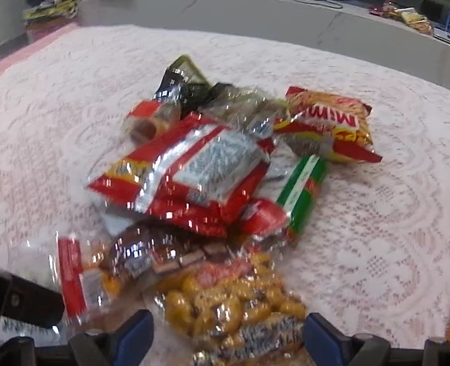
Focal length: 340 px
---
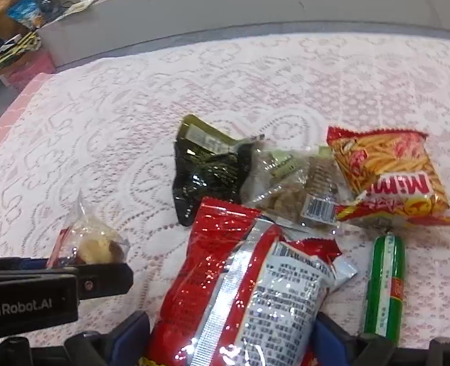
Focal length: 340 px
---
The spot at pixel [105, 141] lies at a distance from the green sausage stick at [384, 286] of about 332 mm.
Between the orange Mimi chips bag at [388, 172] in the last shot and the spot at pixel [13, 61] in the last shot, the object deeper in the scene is the spot at pixel [13, 61] in the last shot.
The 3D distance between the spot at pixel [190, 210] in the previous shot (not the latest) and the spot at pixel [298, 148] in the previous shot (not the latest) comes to 121 mm.
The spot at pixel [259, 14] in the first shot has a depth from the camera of 1459 mm.
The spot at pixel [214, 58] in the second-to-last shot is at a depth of 456 mm.
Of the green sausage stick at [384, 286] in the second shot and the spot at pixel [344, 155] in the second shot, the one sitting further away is the spot at pixel [344, 155] in the second shot.
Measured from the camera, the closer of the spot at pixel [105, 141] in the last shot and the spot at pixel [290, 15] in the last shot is the spot at pixel [105, 141] in the last shot.
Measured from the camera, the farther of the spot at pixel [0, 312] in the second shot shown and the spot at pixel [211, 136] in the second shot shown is the spot at pixel [211, 136] in the second shot shown.
